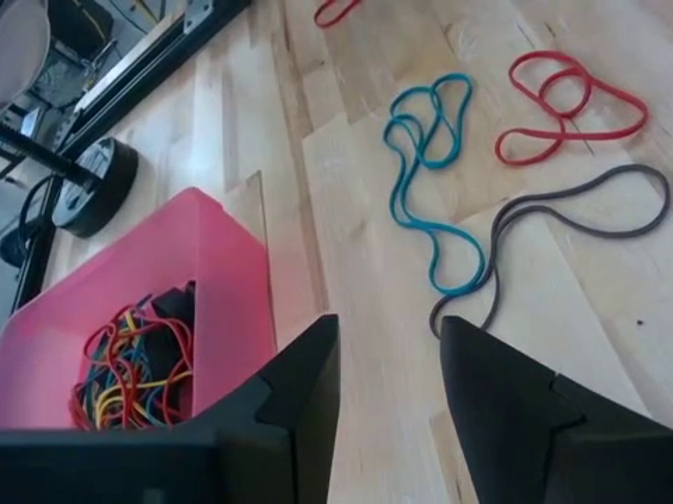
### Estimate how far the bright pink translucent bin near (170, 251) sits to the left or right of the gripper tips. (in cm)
left by 14.7

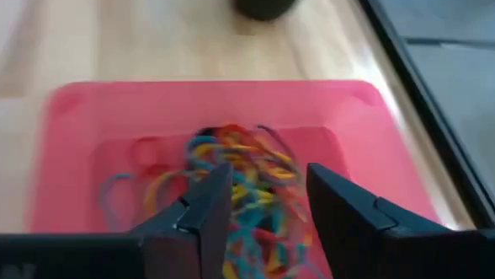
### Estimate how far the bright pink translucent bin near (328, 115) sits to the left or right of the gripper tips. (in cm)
right by 6.8

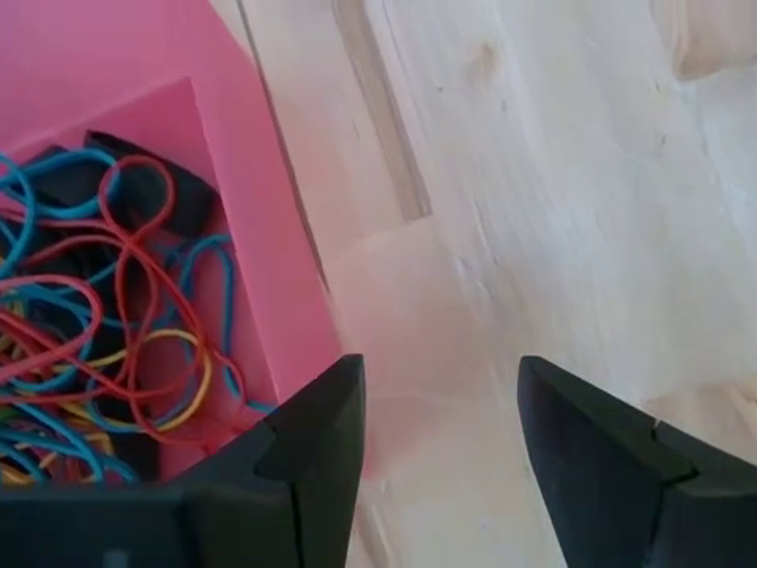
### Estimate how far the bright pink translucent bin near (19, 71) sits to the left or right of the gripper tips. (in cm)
left by 15.5

